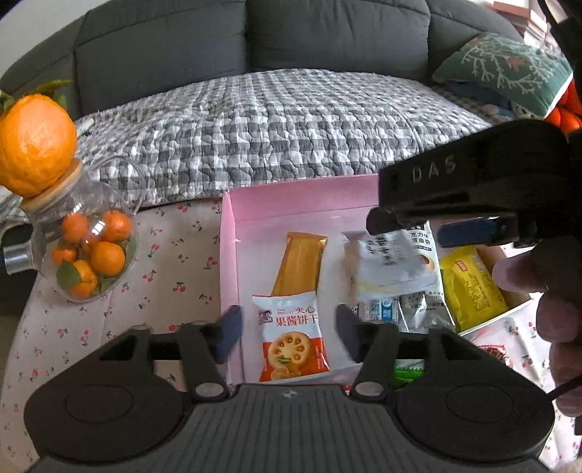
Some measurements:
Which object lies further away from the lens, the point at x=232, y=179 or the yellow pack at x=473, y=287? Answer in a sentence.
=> The point at x=232, y=179 sits farther back.
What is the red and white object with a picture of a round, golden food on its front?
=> A snack packet
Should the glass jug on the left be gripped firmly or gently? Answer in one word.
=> Gently
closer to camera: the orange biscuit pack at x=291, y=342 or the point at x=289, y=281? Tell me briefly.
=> Looks like the orange biscuit pack at x=291, y=342.
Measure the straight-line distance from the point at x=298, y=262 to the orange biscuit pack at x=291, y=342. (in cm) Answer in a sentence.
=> It's about 7.7 centimeters.
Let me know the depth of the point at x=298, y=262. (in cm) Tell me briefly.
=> 23.9 centimeters.
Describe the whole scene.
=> A black gripper reaches over a table with a floral cloth, where a pink-edged box holds several packets. A glass container of fruit stands to the left. Behind the table is a dark grey sofa with a checked cover and a patterned green cushion.
